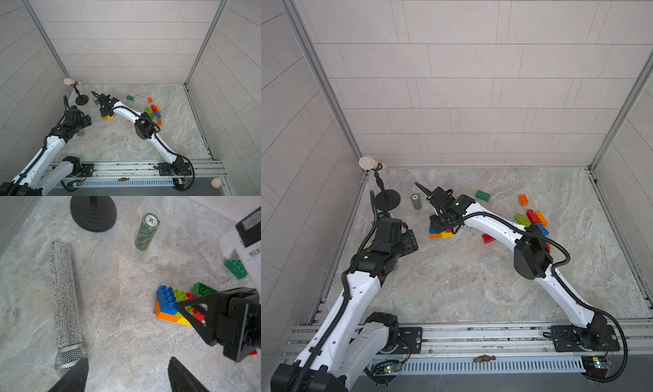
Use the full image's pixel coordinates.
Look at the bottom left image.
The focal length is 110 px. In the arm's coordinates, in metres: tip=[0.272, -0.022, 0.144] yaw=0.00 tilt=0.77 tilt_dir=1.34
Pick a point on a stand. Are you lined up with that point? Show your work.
Stand: at (93, 214)
Spot straight below the gripper: (114, 344)
Error right in the picture ≈ -0.062 m
Error up in the picture ≈ 0.276 m
Picture right, in the arm's axes = (cos(yaw), sin(yaw)) = (cos(0.00), sin(0.00)) = (1.000, 0.000)
Picture up, in the arm's axes = (-sin(yaw), cos(yaw)) = (0.000, 1.000)
Move = error right × picture right + error up × picture up = -0.062 × (1.000, 0.000) + 0.276 × (0.000, 1.000) = (-0.062, 0.276) m
Target = tip + move = (0.272, -0.022) + (-0.062, 0.276) = (0.210, 0.254) m
Length of the move = √((-0.062)² + 0.276²) = 0.283 m
Lined up (within 0.02 m)? 0.283 ≥ 0.02, so no
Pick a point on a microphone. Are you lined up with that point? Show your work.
Microphone: at (64, 298)
Spot straight below the gripper: (114, 344)
Error right in the picture ≈ -0.091 m
Error up in the picture ≈ 0.075 m
Picture right, in the arm's axes = (cos(yaw), sin(yaw)) = (cos(0.00), sin(0.00)) = (1.000, 0.000)
Picture up, in the arm's axes = (-sin(yaw), cos(yaw)) = (0.000, 1.000)
Move = error right × picture right + error up × picture up = -0.091 × (1.000, 0.000) + 0.075 × (0.000, 1.000) = (-0.091, 0.075) m
Target = tip + move = (0.272, -0.022) + (-0.091, 0.075) = (0.181, 0.053) m
Length of the move = √((-0.091)² + 0.075²) = 0.118 m
Lined up (within 0.02 m)? 0.118 ≥ 0.02, so no
